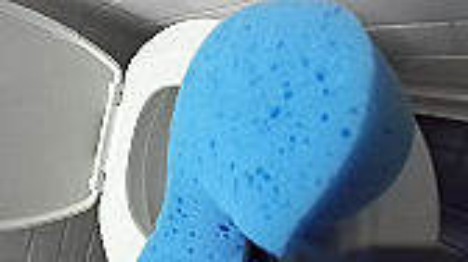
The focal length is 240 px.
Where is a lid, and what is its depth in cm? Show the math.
Location: (59, 76)
Edge pixels: (59, 26), (59, 218)
Apparent size = 218 − 26 = 192 px
True size ≈ 34.0 cm
Distance from the camera = focal length × true size ÷ apparent size = 240 × 34.0 ÷ 192 = 42.5 cm
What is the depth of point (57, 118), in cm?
43.7
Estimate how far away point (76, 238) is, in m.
0.747
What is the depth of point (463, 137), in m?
0.418
